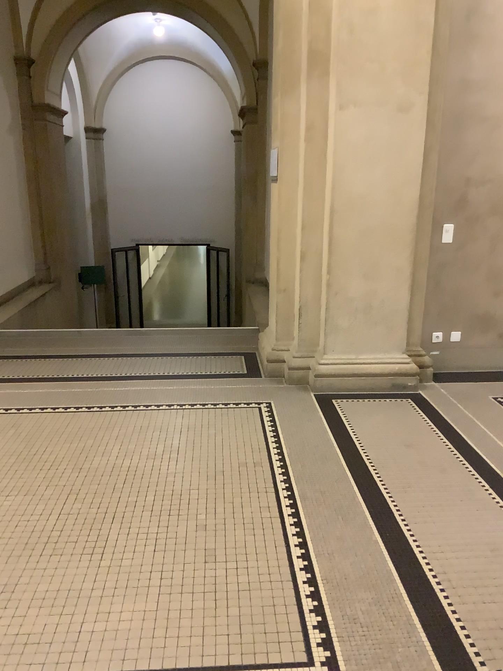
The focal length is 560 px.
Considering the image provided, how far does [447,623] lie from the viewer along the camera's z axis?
2041mm

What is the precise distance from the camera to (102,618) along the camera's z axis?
6.74ft

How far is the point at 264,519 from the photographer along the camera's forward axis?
2.67 metres

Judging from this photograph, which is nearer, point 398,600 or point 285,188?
point 398,600

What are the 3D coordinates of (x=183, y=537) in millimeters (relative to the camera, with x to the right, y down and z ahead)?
(-304, 949, 2529)

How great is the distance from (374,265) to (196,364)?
1.76 metres

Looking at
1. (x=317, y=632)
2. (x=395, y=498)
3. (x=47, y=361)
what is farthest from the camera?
(x=47, y=361)

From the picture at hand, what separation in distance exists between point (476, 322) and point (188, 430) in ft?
8.64

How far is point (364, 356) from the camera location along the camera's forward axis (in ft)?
14.1

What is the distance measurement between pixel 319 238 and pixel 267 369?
4.05 feet

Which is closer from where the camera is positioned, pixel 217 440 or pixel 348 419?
pixel 217 440

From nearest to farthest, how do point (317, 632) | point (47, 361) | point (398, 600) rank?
point (317, 632), point (398, 600), point (47, 361)

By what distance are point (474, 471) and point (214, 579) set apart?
5.39ft

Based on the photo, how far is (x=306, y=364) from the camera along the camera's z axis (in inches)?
173

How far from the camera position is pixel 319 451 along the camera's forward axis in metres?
3.35

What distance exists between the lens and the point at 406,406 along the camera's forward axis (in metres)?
4.00

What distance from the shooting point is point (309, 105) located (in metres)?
4.09

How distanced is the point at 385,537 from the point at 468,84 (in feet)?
11.1

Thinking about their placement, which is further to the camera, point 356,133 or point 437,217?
point 437,217

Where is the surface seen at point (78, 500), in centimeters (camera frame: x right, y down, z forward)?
(-86, 87, 280)

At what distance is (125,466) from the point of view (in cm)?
315

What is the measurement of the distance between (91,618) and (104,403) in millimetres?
2113

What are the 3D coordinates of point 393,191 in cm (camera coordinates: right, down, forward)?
(103, -99, 403)
